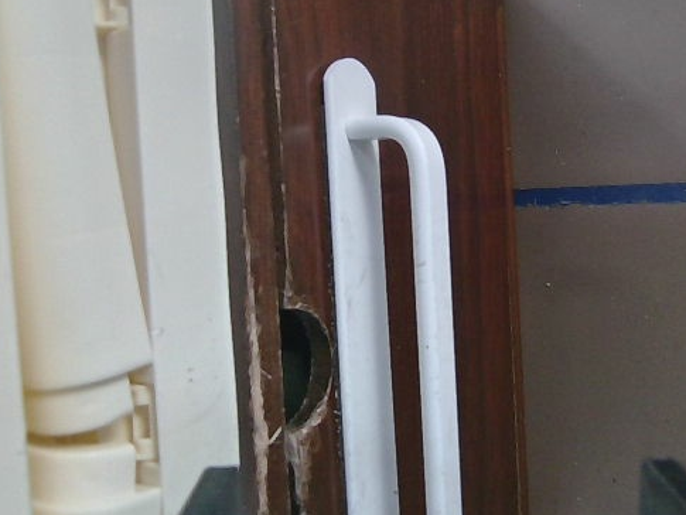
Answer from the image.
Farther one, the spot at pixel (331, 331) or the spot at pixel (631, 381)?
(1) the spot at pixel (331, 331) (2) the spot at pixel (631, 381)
2
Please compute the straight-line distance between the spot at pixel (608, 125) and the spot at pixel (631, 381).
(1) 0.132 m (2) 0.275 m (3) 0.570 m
1
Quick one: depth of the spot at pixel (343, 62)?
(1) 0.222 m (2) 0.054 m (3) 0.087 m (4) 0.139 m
1
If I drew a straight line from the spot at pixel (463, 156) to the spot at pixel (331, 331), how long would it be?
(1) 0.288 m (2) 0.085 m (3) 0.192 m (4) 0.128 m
4
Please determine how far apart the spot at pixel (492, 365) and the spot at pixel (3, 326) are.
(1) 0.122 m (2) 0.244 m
2
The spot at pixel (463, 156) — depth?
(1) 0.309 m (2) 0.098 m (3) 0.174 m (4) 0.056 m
1
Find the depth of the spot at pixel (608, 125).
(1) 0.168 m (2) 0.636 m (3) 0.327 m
3
